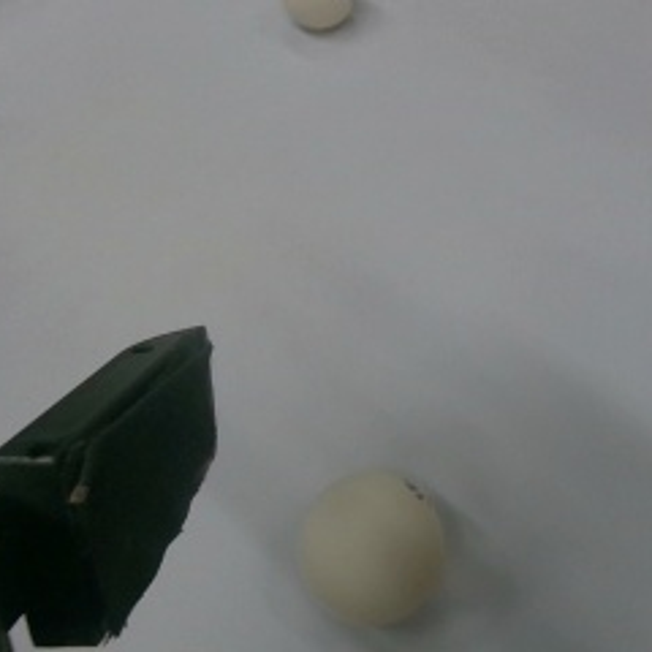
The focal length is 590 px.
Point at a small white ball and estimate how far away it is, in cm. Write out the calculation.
Pixel: (370, 544)
Endpoints: (300, 548), (446, 548)
Apparent size = 446 - 300 = 146 px
Actual size ≈ 3.9 cm
Depth = focal length × actual size / apparent size = 590 × 3.9 / 146 = 15.8 cm
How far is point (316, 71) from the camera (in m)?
0.298
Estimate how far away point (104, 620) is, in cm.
6.4
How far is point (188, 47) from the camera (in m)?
0.311
